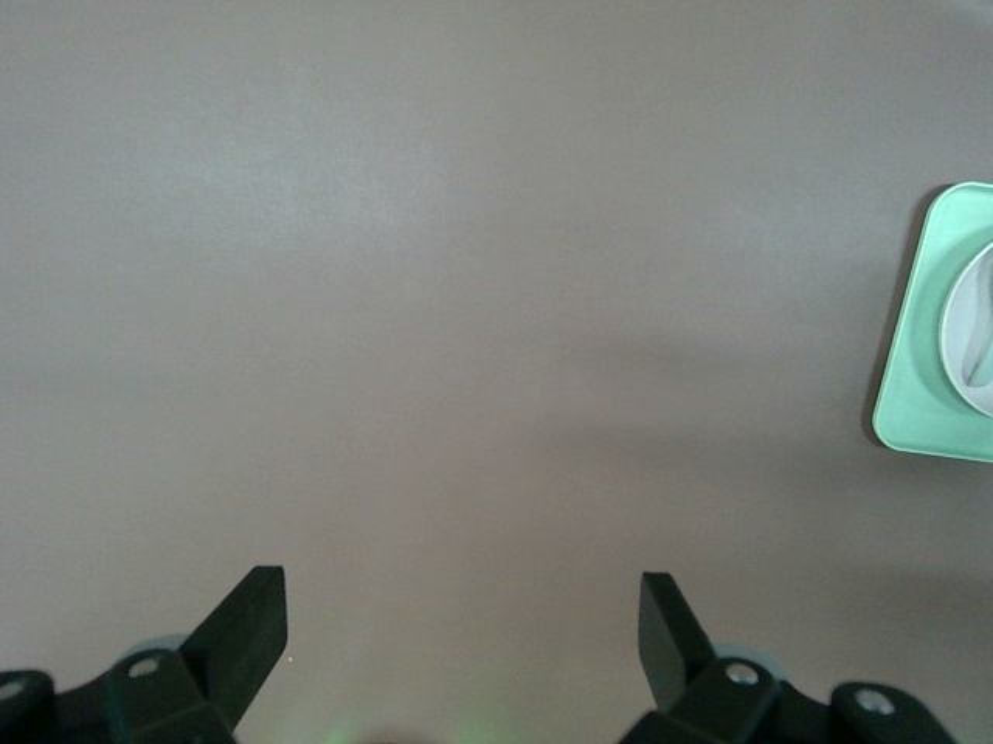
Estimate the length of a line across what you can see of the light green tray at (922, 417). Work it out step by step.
Real span ≈ 25.3 cm
Edges: (933, 202), (933, 453)
Apparent span = 453 - 202 = 251 px
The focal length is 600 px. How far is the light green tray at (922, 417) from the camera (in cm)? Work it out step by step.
Distance = focal length · real span / apparent span = 600 · 25.3 / 251 = 60.5 cm
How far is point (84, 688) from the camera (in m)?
0.107
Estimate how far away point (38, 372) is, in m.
0.592
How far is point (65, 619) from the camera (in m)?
0.642
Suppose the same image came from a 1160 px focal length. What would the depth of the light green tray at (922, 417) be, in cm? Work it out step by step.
Distance = focal length · real span / apparent span = 1160 · 25.3 / 251 = 116.9 cm
